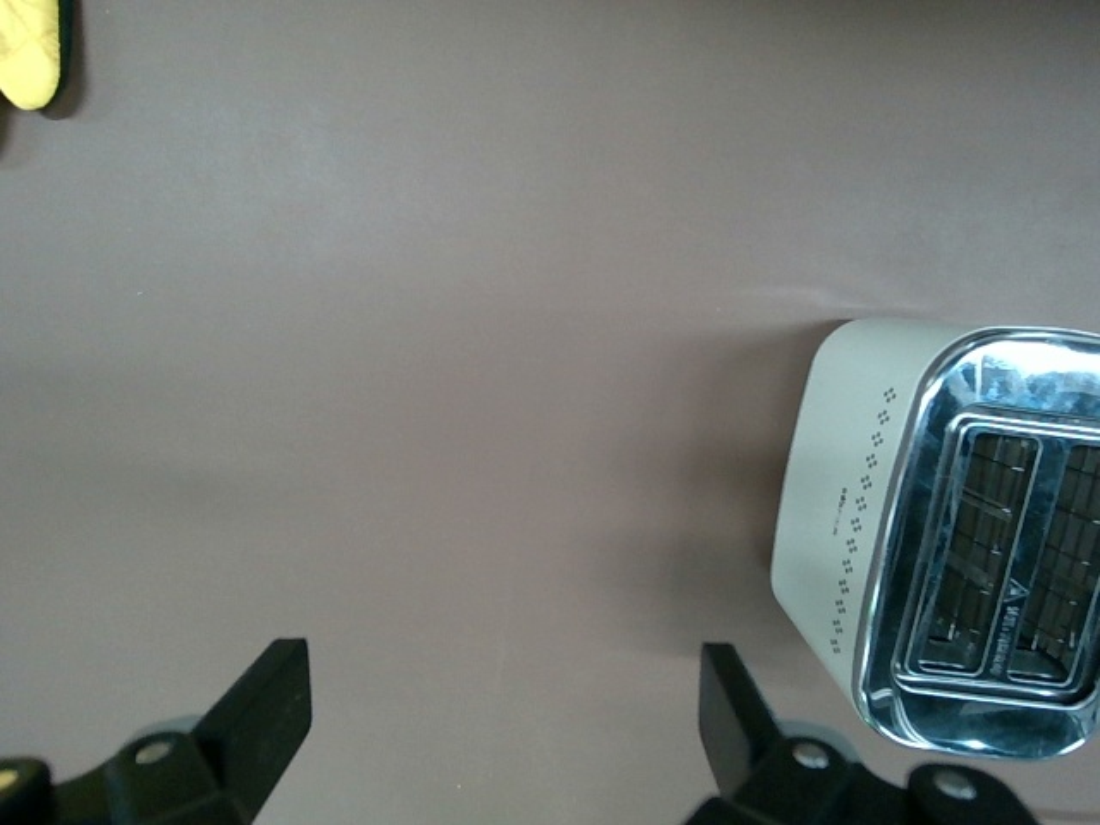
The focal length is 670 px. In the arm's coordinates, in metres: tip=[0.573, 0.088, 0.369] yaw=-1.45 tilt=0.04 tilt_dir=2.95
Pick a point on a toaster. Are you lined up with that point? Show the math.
Toaster: pixel (954, 533)
Going straight down, the gripper lands at: (541, 420)
Error right in the picture ≈ 0.242 m
Error up in the picture ≈ -0.046 m
Picture right, in the arm's axes = (cos(yaw), sin(yaw)) = (cos(-1.45), sin(-1.45)) = (0.121, -0.993)
Picture up, in the arm's axes = (-sin(yaw), cos(yaw)) = (0.993, 0.121)
Move = error right · picture right + error up · picture up = 0.242 · (0.121, -0.993) + (-0.046) · (0.993, 0.121) = (-0.016, -0.246) m
Goal = tip + move = (0.573, 0.088) + (-0.016, -0.246) = (0.557, -0.158) m
Distance to move = √((-0.016)² + (-0.246)²) = 0.247 m
Lined up (within 0.02 m)? 0.247 ≥ 0.02, so no
